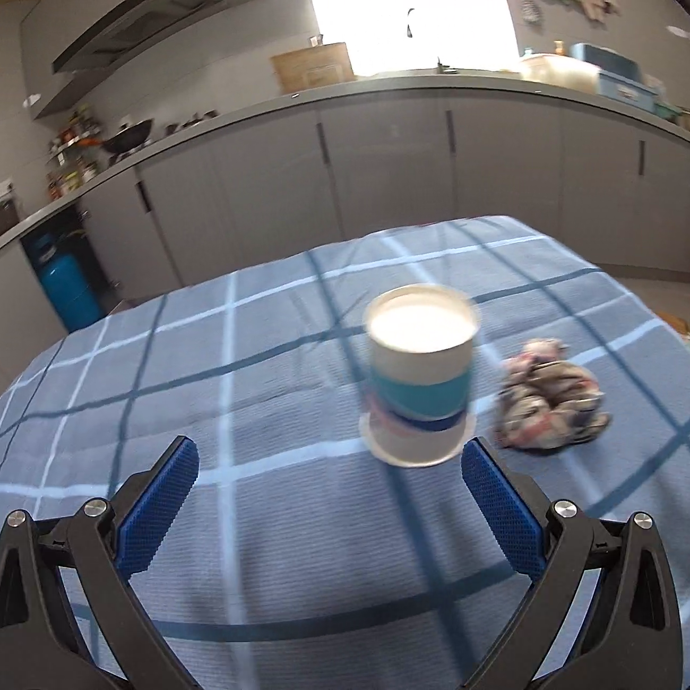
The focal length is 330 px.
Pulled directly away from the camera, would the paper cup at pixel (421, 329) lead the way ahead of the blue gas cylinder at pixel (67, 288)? no
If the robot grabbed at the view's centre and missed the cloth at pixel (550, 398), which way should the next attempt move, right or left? right
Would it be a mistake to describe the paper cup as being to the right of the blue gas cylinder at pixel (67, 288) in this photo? no
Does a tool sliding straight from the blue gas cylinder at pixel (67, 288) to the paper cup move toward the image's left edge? no
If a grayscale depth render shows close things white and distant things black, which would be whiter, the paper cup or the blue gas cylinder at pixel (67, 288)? the paper cup
